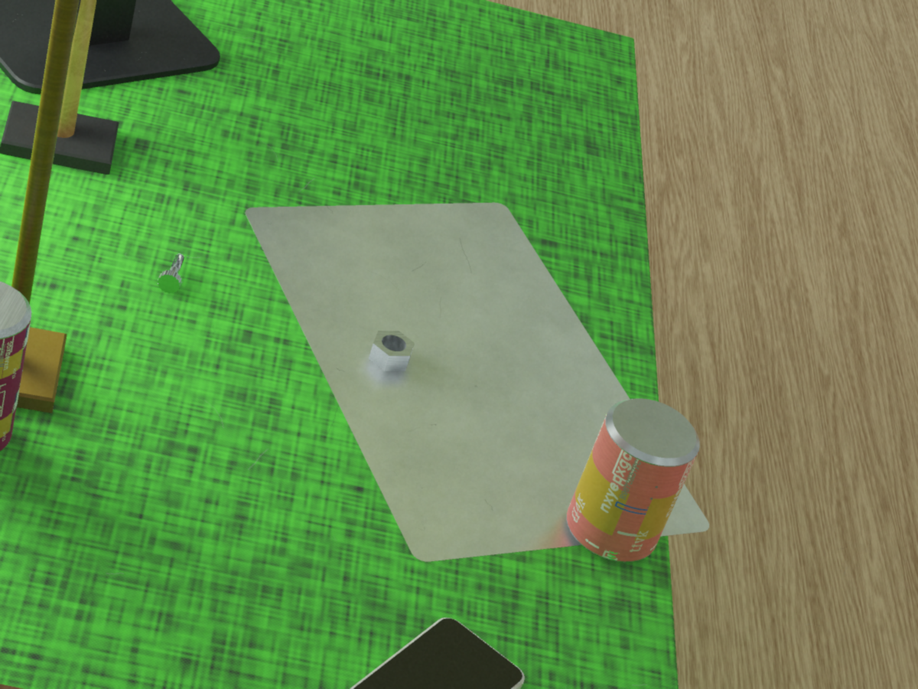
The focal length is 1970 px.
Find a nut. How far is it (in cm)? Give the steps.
Position in the image: (391, 351)
Edges: (372, 344), (409, 357)
Size in the image = sqrt((409 - 372)^2 + (357 - 344)^2) = 39 px
Physical size ≈ 3.2 cm
Distance = focal length * physical size / size in the image = 1970 * 3.2 / 39 = 161.6 cm
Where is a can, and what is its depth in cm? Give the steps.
Position in the image: (632, 479)
Edges: (598, 555), (665, 404)
Size in the image = sqrt((665 - 598)^2 + (555 - 404)^2) = 165 px
Physical size ≈ 12.6 cm
Distance = focal length * physical size / size in the image = 1970 * 12.6 / 165 = 150.4 cm
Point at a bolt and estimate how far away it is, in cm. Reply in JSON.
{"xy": [171, 276], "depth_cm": 162.0}
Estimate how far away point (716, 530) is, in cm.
260.5
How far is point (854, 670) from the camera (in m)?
2.47
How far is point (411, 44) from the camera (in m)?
2.06
